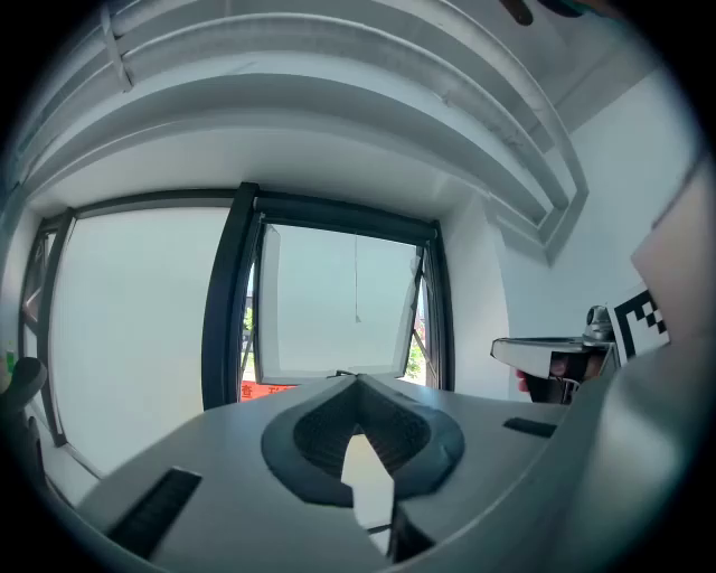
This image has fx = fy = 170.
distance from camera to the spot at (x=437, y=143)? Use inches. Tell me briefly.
Somewhere near 19.3 inches.

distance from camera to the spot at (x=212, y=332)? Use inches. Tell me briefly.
Somewhere near 16.7 inches.

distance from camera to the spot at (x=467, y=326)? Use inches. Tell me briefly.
Somewhere near 24.6 inches.

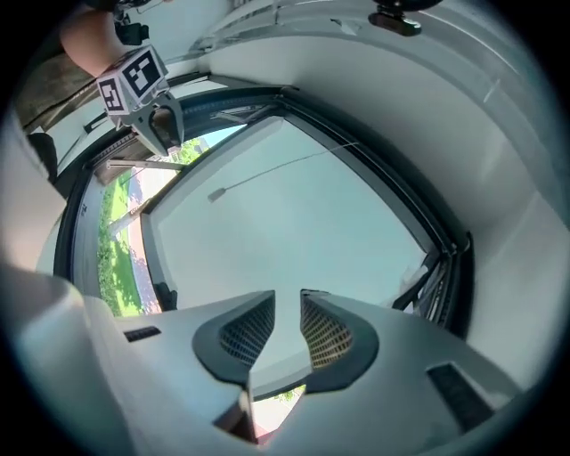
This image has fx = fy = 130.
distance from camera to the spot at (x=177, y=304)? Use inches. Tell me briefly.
Somewhere near 13.0 inches.

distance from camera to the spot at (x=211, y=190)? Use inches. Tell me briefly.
Somewhere near 17.2 inches.

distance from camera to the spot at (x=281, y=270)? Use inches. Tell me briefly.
Somewhere near 13.3 inches.

